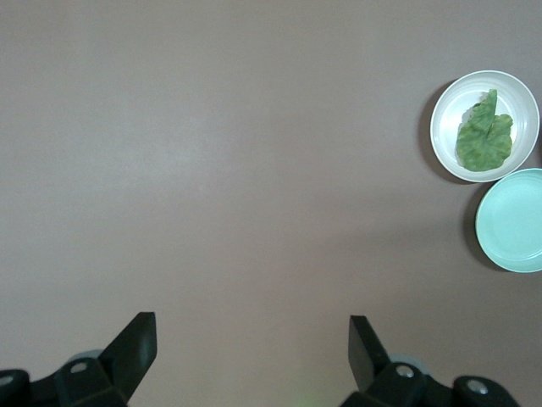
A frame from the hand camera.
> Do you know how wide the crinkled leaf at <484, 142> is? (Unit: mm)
91 mm
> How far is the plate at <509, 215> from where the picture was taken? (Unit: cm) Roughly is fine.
63 cm
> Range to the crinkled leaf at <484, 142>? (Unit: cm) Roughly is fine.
60 cm
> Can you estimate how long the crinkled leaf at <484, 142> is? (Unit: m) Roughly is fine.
0.13 m
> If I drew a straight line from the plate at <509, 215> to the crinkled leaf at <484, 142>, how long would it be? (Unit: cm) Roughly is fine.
15 cm
